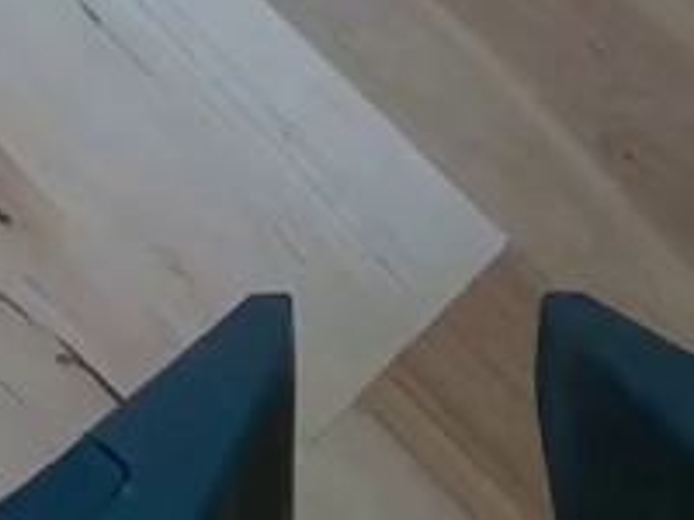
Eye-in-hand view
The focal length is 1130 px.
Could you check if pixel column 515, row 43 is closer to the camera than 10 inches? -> yep
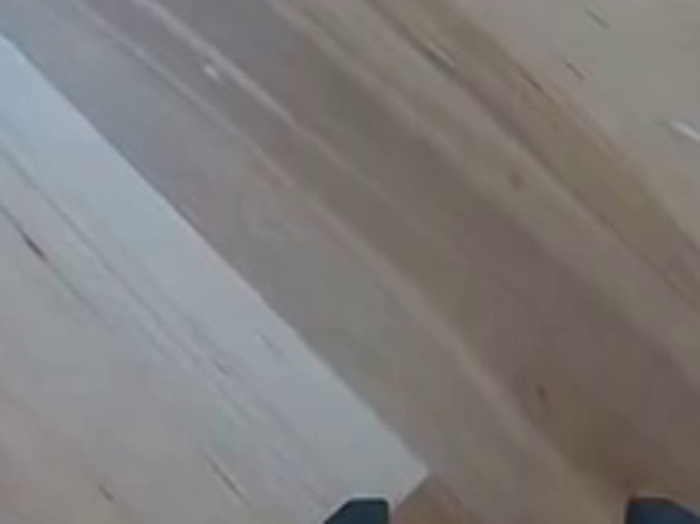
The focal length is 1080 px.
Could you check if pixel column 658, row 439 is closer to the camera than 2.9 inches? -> nope
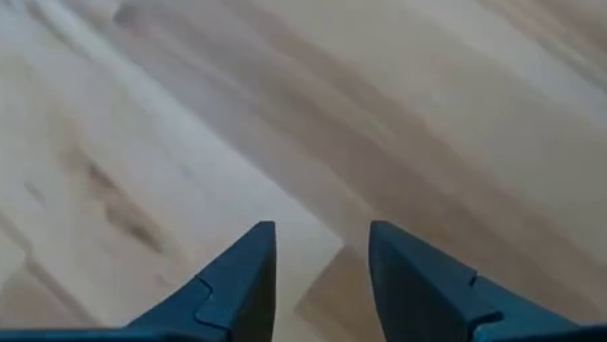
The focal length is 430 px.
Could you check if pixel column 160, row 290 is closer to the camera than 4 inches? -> nope
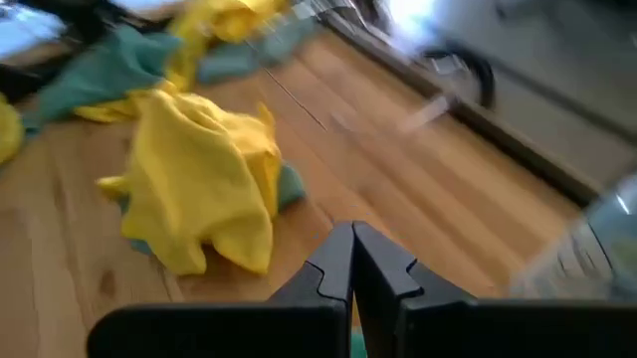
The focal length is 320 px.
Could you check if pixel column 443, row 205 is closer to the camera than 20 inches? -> yep
